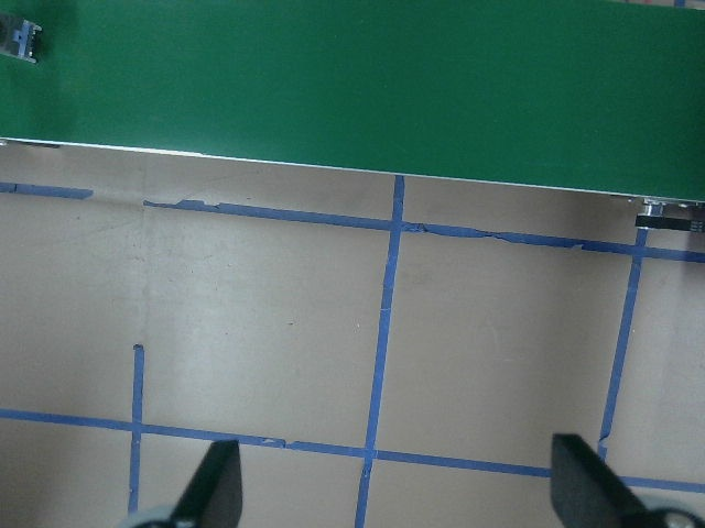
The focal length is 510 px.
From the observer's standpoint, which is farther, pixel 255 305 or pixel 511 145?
pixel 255 305

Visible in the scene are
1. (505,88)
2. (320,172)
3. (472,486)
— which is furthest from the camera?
(472,486)

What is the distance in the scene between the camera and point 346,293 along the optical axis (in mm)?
513

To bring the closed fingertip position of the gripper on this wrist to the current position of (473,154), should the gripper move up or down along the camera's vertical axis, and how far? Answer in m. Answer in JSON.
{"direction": "up", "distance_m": 0.147}

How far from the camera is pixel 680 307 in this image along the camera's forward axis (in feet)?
1.656

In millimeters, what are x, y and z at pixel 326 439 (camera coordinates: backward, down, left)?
(-535, 183, 29)

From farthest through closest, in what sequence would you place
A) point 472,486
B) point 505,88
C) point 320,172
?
point 472,486
point 320,172
point 505,88

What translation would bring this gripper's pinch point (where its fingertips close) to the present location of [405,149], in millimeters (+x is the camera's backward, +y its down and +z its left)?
(-260, -152, -30)

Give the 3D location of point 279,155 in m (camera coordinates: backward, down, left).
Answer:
(-0.424, -0.090, 0.062)

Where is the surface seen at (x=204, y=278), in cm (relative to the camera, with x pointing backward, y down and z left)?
(-51.5, 1.5, 15.1)

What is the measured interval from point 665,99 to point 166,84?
0.404 m

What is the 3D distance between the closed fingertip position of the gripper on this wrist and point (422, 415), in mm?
385

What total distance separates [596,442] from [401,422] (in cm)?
20.1

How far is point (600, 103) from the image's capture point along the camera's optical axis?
0.412 metres

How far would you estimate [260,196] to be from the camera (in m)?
0.502

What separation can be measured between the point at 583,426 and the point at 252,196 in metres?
0.408

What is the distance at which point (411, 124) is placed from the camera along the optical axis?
1.372ft

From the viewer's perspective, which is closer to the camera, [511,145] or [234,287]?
[511,145]

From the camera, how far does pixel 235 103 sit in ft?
1.379

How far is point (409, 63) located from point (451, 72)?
0.034m

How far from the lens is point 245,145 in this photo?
16.68 inches

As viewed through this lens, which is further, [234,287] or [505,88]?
[234,287]

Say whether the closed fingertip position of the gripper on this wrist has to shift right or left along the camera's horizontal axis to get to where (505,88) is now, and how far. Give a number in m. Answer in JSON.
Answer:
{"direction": "right", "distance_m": 0.109}

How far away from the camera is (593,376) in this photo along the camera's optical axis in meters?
0.517

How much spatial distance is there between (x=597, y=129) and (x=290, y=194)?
27.7 cm

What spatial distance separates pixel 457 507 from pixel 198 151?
440 mm

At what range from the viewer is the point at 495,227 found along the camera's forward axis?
1.637ft
